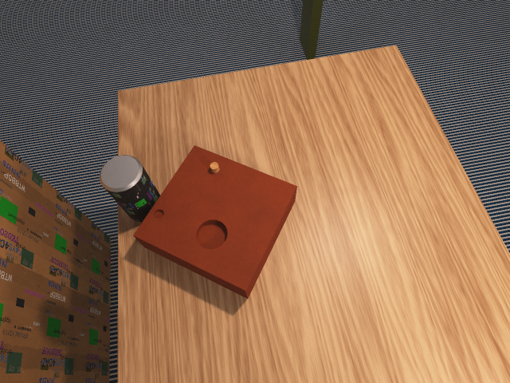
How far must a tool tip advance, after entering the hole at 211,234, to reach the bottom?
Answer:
0.5 in.
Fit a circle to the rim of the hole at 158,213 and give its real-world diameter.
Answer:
0.7 in.
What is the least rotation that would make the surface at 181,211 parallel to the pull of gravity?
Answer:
90 deg.
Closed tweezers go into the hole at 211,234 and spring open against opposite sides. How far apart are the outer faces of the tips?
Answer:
1.9 in.
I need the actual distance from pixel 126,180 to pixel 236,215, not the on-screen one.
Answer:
6.9 in.
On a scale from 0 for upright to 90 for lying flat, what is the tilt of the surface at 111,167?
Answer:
90 deg.
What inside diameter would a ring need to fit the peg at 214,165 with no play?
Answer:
0.6 in.
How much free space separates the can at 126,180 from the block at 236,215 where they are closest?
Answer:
0.4 in.
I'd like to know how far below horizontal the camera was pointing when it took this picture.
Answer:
62 deg.
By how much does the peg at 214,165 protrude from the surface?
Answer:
0.5 in.
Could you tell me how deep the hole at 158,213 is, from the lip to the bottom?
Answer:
0.2 in.
